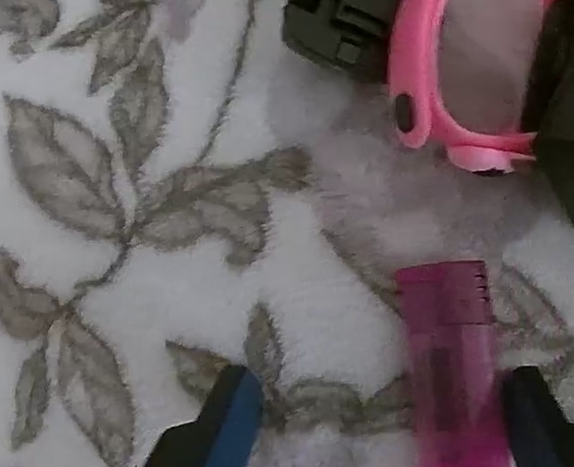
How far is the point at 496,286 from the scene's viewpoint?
12.2 centimetres

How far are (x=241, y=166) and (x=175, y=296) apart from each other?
0.036 metres

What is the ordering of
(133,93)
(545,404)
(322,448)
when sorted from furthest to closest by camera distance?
1. (133,93)
2. (322,448)
3. (545,404)

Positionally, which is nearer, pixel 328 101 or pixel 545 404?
pixel 545 404

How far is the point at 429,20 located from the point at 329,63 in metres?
0.024

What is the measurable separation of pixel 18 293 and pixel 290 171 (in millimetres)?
83

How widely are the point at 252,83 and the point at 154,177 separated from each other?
35 millimetres

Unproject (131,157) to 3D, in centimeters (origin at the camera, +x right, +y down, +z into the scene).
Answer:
(-4.2, -2.0, 14.0)

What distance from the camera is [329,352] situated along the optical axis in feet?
0.409

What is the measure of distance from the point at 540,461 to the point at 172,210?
0.101 metres

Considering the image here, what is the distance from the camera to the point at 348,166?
0.131 metres

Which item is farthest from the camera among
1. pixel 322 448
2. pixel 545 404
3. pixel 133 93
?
pixel 133 93

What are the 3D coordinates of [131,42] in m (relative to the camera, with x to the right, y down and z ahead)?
(-0.046, -0.054, 0.146)

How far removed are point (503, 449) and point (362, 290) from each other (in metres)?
0.049

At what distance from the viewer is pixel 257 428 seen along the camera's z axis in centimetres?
11.3

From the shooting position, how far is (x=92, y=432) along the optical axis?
0.130 m

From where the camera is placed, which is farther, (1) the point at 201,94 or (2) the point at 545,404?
(1) the point at 201,94

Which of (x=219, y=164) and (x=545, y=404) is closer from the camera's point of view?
(x=545, y=404)

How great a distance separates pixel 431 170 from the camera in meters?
0.128

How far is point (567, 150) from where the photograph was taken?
3.73 inches

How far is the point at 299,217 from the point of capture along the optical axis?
131 millimetres

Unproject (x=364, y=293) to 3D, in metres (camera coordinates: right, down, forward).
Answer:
(0.018, 0.014, 0.126)

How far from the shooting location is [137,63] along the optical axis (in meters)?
0.145
